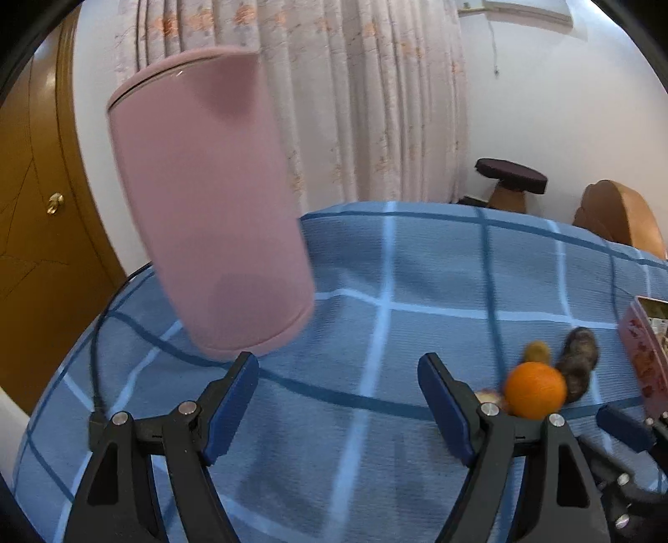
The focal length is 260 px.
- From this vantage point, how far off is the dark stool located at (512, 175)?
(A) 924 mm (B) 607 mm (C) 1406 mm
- (C) 1406 mm
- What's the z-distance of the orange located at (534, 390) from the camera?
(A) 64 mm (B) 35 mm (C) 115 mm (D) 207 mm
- (C) 115 mm
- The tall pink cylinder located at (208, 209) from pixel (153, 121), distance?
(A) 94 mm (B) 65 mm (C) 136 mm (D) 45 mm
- (B) 65 mm
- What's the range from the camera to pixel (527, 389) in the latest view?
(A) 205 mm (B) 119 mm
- (B) 119 mm
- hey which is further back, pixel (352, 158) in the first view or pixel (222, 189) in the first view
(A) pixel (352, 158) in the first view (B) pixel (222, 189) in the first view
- (A) pixel (352, 158) in the first view
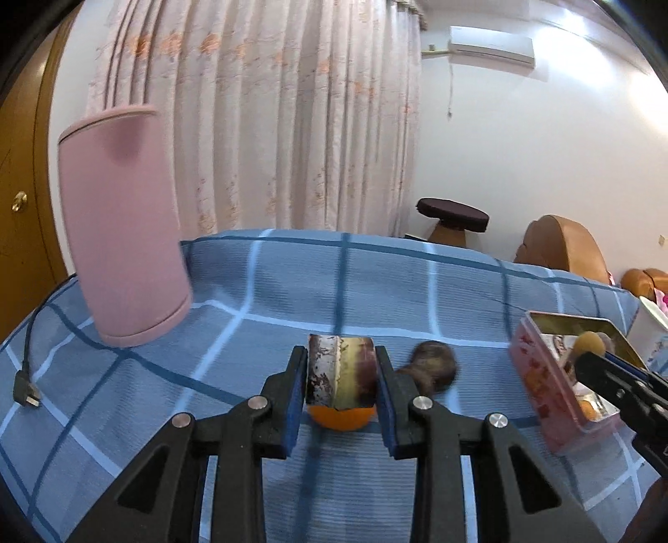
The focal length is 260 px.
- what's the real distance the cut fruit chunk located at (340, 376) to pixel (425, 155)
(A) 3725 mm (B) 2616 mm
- (B) 2616 mm
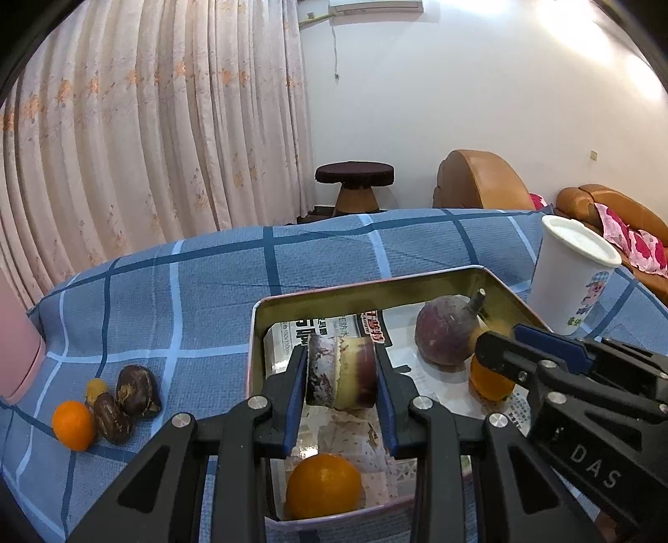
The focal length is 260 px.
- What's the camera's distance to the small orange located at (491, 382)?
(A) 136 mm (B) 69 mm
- (A) 136 mm
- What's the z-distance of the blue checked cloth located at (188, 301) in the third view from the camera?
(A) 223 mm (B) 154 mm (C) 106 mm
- (A) 223 mm
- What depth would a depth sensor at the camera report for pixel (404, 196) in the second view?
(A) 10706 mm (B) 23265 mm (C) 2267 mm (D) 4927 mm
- (C) 2267 mm
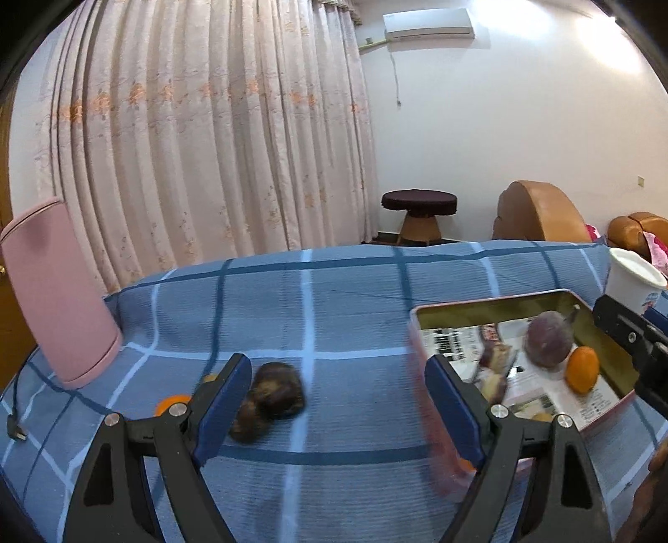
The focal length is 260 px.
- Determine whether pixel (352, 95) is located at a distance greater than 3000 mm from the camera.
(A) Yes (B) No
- (B) No
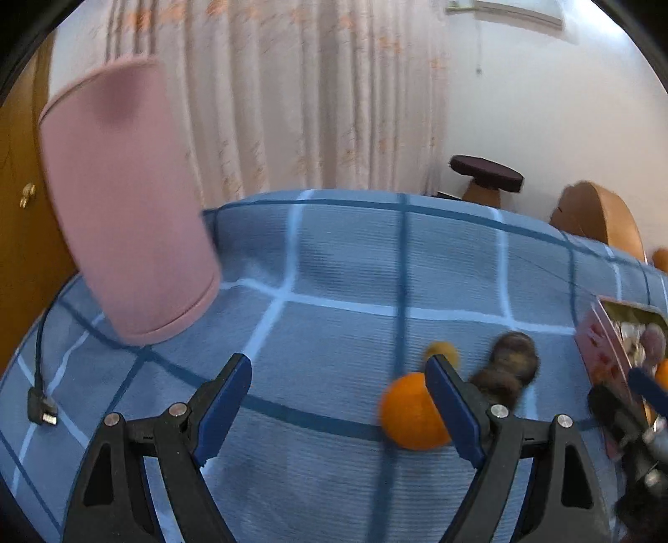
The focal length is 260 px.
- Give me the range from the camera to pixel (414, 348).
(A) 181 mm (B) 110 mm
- (A) 181 mm
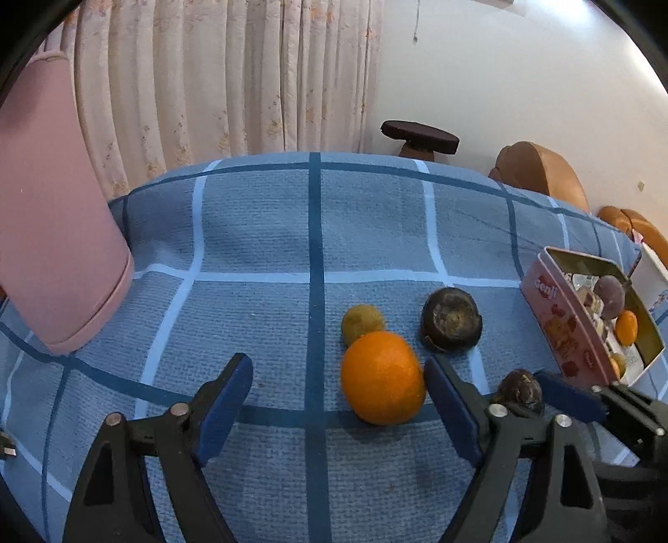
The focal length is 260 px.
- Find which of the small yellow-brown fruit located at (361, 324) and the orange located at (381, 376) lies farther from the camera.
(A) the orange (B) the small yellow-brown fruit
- (B) the small yellow-brown fruit
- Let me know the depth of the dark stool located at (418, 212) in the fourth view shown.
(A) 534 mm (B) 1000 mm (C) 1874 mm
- (C) 1874 mm
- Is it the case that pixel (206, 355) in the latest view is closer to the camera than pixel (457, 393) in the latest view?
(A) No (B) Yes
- (A) No
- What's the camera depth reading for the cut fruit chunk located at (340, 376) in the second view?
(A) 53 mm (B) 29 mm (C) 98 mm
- (C) 98 mm
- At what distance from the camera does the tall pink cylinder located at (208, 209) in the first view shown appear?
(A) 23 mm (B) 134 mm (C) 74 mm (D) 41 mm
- (B) 134 mm
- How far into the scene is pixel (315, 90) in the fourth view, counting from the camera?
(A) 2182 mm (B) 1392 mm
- (B) 1392 mm
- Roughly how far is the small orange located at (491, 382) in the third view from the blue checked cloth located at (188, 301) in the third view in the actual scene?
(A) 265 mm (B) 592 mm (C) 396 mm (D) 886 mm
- (A) 265 mm
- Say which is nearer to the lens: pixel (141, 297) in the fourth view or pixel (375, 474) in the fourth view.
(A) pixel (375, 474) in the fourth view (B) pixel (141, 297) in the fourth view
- (A) pixel (375, 474) in the fourth view
